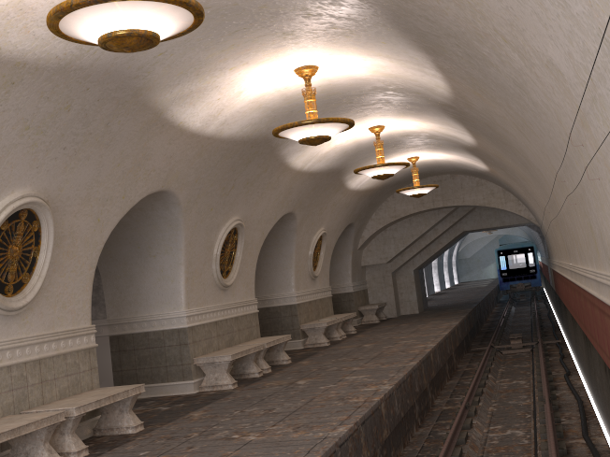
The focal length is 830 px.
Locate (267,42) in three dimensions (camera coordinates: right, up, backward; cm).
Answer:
(-40, 198, -878)

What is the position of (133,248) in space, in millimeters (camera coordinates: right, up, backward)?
(-2556, -291, -12368)

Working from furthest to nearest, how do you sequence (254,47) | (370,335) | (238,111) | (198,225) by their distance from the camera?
(370,335), (198,225), (238,111), (254,47)

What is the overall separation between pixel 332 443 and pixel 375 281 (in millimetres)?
18733

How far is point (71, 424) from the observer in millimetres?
8123

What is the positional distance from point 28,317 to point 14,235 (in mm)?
942

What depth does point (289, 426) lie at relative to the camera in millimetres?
8474

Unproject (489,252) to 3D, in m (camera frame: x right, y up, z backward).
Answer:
(13.49, -1.77, -60.62)

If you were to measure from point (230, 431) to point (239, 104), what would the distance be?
4203 mm

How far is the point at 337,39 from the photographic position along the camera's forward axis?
8.79 meters

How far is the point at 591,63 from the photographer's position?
3.54 meters

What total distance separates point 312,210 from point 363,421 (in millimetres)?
9861

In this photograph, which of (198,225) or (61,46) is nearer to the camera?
(61,46)

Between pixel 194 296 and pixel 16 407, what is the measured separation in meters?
4.75

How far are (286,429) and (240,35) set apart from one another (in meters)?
4.00

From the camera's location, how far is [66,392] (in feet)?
29.7

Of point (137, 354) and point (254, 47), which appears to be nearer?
point (254, 47)

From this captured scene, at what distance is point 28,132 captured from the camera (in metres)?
7.64

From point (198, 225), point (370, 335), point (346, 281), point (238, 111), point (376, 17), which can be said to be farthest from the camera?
point (346, 281)

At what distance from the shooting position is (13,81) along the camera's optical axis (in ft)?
22.9

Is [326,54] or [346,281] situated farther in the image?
[346,281]

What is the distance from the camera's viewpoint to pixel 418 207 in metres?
24.0

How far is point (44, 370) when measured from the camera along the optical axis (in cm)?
869
